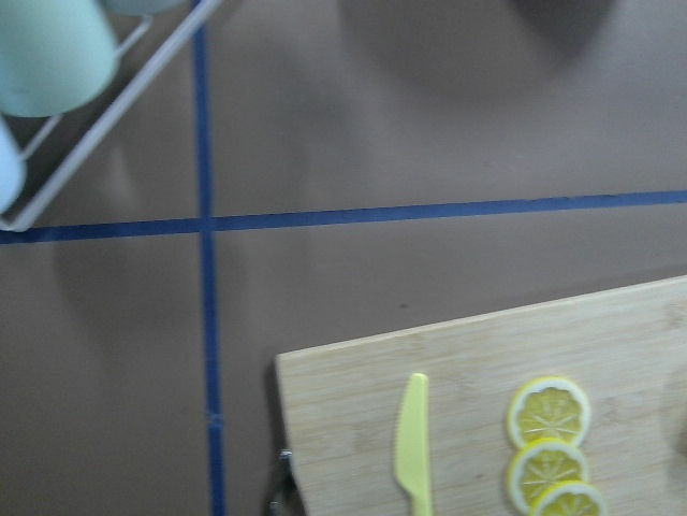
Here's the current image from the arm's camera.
### Camera-to-spot at pixel (206, 62) range?
About 35.4 cm.

### Camera-to-spot at pixel (57, 294) range?
About 33.8 cm.

### Camera-to-spot at pixel (326, 389) range?
About 33.9 cm.

### Camera-to-spot at pixel (473, 312) range?
About 36.4 cm.

### Camera-to-spot at pixel (626, 221) range?
About 37.8 cm.

